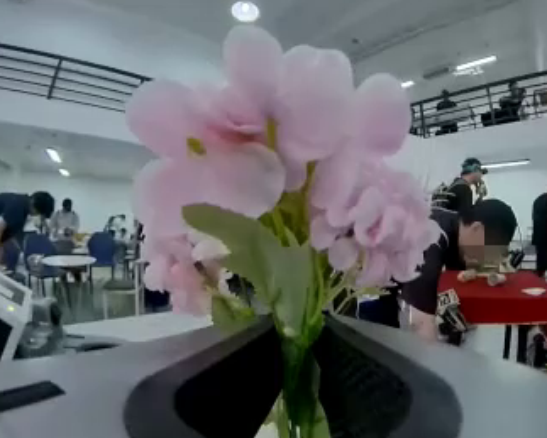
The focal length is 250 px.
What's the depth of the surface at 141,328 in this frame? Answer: Approx. 0.80m.
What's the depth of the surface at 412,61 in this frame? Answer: Approx. 5.64m.
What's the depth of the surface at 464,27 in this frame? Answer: Approx. 4.02m.
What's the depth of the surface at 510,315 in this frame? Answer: Approx. 0.88m.
